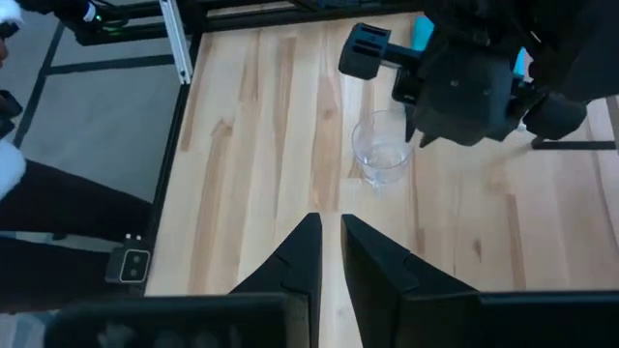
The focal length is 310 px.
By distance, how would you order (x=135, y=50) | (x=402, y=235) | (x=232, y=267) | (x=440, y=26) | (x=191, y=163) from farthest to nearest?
(x=135, y=50)
(x=191, y=163)
(x=232, y=267)
(x=402, y=235)
(x=440, y=26)

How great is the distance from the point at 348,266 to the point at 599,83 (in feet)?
0.495

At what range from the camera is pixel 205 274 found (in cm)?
44.0

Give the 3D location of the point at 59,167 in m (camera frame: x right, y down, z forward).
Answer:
(-1.260, -0.027, 1.579)

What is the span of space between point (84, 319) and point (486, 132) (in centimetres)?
22.3

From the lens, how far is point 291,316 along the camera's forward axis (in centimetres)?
3.5

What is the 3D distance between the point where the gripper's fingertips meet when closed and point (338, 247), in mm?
317

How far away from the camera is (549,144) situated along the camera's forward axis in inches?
15.73

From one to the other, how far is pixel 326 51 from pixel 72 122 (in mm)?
1727

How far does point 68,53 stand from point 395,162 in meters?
2.228

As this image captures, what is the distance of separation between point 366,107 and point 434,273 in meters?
0.426

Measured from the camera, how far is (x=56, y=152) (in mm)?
1617

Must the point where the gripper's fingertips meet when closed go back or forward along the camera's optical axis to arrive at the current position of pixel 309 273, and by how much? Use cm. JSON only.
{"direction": "back", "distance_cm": 4.4}

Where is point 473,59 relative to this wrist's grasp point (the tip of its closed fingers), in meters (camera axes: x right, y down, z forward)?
(0.095, -0.091, 0.089)

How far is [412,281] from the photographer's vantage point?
63 millimetres

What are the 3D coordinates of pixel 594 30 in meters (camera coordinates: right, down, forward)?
(0.117, -0.058, 0.127)

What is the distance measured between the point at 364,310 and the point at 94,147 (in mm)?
1860

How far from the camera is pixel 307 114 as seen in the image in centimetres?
48.9

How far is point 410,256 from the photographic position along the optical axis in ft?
0.244

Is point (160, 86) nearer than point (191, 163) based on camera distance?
No

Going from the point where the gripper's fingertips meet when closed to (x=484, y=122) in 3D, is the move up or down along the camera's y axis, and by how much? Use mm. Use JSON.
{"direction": "up", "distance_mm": 50}

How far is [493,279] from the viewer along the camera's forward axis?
0.365 metres

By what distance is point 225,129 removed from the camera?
0.512 meters

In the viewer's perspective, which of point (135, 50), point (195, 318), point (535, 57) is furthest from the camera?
point (135, 50)

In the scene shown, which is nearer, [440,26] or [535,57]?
[535,57]

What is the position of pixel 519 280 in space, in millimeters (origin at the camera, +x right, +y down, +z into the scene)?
(246, 125, 359)

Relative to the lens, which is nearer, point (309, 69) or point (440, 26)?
point (440, 26)
